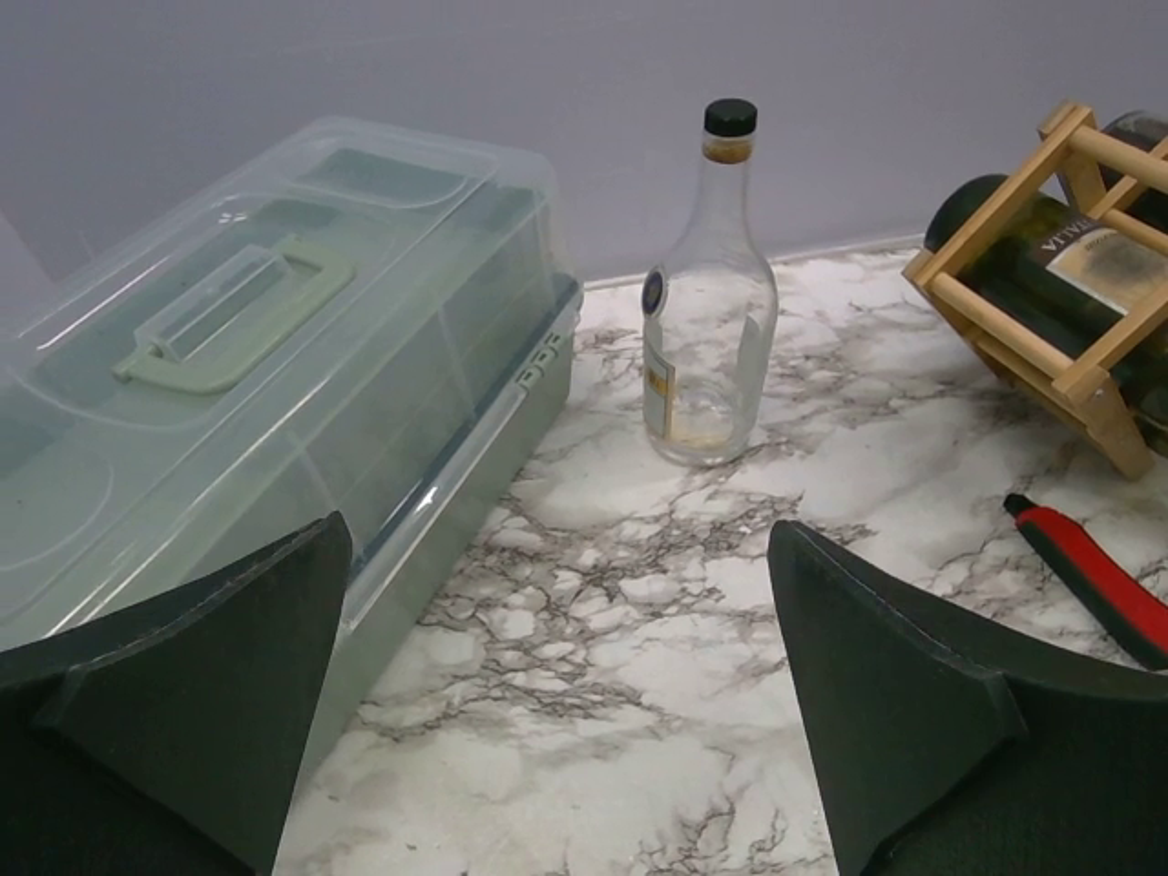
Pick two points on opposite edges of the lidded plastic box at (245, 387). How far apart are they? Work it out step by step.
Real span ≈ 27.1 cm
Endpoints: (78, 274), (471, 540)
Span in pixels = sqrt((471 - 78)^2 + (540 - 274)^2) = 475 px
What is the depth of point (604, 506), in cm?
52.9
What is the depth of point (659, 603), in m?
0.473
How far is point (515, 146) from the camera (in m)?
0.611
